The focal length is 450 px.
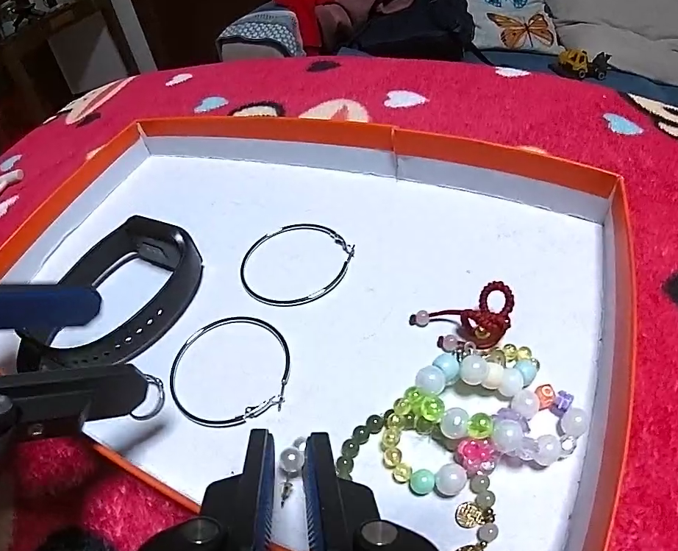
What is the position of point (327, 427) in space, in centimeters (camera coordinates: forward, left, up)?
(14.8, 0.3, -5.1)

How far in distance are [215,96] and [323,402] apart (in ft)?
1.061

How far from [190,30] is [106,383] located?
8.396 feet

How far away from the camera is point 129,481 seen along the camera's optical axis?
0.140 meters

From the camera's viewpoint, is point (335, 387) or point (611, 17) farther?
point (611, 17)

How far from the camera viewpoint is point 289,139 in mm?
250

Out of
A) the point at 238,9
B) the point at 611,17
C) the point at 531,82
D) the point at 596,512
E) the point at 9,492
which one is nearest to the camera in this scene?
the point at 596,512

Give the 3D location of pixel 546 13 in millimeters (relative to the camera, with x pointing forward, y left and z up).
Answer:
(1268, -742, 923)

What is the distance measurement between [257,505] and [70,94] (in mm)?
3282

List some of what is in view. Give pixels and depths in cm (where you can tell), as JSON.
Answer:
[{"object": "red knot charm", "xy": [490, 315], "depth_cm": 15.7}, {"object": "bead bracelets", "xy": [476, 426]}, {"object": "pearl earring", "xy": [292, 463]}]

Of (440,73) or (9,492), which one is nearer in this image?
(9,492)

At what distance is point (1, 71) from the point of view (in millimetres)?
1778

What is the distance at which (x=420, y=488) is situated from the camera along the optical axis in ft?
0.412

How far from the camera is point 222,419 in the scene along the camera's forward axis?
0.504 ft

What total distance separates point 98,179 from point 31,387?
0.208 m

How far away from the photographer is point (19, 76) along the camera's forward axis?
1604mm

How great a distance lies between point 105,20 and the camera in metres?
2.032

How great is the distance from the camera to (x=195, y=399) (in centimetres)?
16.1
